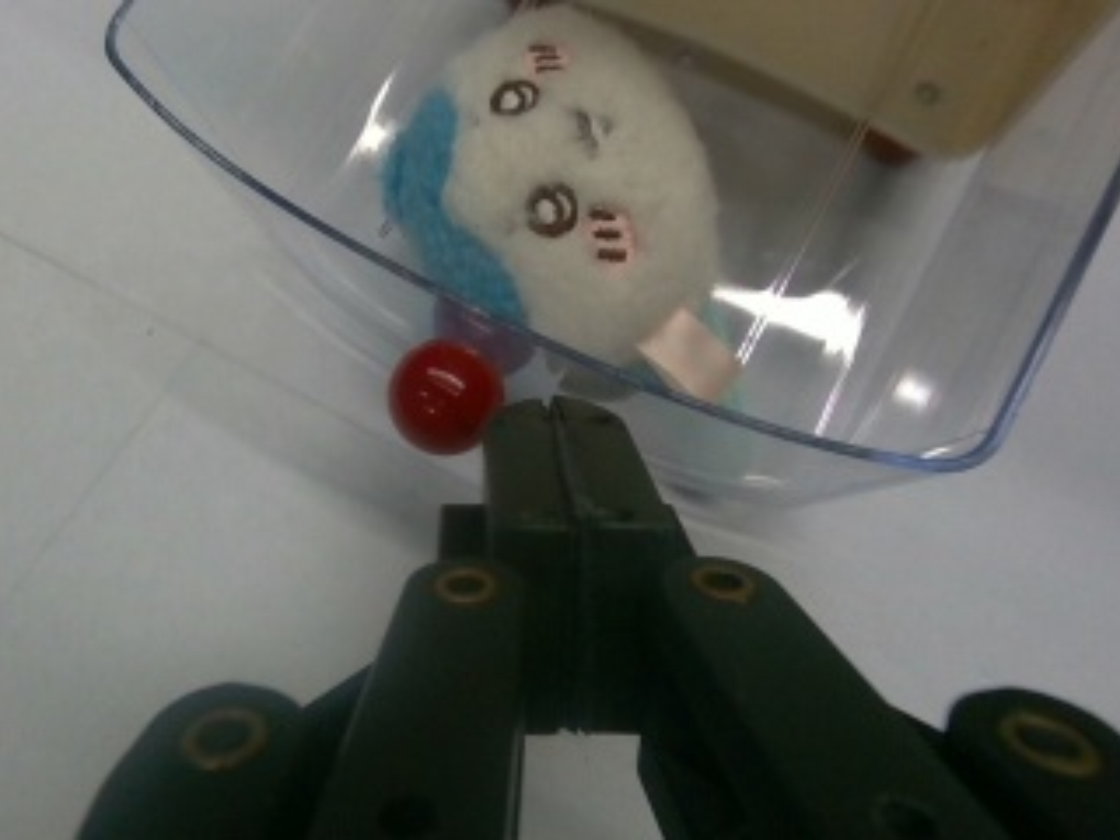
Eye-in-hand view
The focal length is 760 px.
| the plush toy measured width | 0.058 meters |
